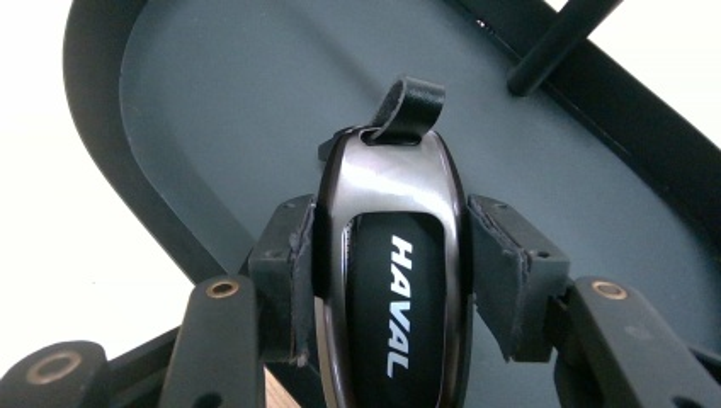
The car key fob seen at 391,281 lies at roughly 85mm from the camera.
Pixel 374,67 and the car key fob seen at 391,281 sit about 107mm from each other.
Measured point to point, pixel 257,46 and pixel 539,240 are 143mm apart.
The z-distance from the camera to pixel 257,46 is 163mm.
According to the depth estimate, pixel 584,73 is 138mm from the camera.
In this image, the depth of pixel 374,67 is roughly 160mm.
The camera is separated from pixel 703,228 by 144mm.
